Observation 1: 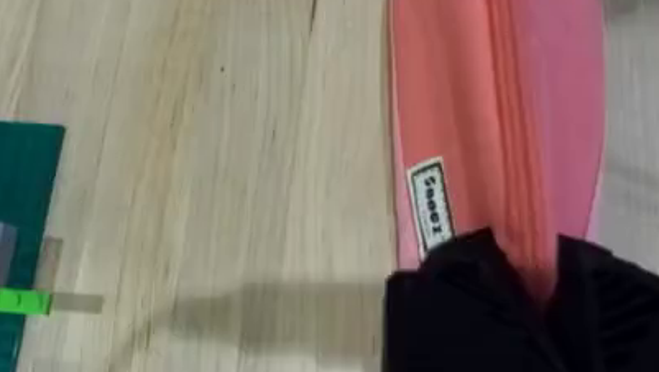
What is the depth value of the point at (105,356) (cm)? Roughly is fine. Around 27 cm.
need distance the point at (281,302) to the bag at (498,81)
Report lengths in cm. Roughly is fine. Somewhere around 14 cm.
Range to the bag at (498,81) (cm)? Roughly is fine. It's about 19 cm away.
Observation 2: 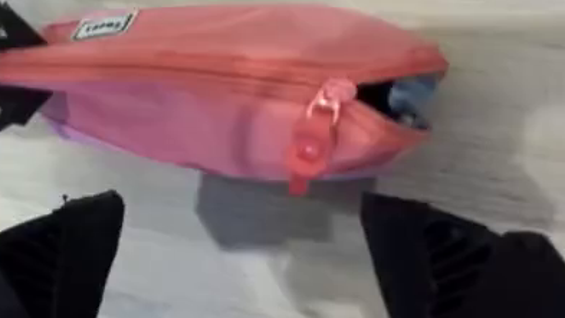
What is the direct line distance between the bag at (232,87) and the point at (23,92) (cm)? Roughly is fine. Straight line: 11 cm.
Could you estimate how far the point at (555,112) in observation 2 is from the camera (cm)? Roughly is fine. I'd say 28 cm.
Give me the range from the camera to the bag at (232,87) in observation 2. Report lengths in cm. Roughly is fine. 22 cm or so.
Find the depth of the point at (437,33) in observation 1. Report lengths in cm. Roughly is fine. Somewhere near 21 cm.
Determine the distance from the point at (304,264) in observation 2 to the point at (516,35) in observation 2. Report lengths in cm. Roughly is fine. My estimate is 17 cm.
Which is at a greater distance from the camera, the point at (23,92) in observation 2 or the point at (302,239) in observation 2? That's the point at (302,239) in observation 2.
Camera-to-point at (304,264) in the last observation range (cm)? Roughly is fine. Close to 31 cm.
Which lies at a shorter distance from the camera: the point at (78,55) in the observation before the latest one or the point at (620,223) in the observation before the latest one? The point at (620,223) in the observation before the latest one is nearer the lens.
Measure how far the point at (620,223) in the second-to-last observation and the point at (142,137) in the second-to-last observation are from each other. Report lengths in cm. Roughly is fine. roughly 22 cm
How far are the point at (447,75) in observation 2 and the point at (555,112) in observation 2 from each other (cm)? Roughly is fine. That's roughly 6 cm.
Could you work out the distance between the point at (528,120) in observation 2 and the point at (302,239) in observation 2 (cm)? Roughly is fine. About 14 cm apart.
